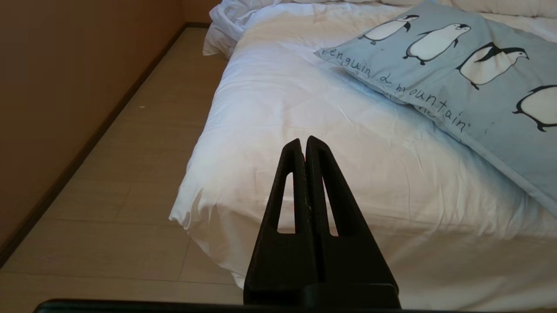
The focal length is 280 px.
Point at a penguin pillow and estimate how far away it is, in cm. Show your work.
Position in the image: (453, 64)
Endpoints: (440, 127), (508, 26)
Span in pixels = √((508 - 440)² + (127 - 26)²) = 122 px
True span ≈ 22.8 cm
Distance = focal length × true span / span in pixels = 280 × 22.8 / 122 = 52.3 cm
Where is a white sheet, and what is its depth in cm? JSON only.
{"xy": [464, 233], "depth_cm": 45.4}
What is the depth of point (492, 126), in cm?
44.0
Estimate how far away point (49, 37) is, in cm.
108.0
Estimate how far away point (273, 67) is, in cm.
73.2
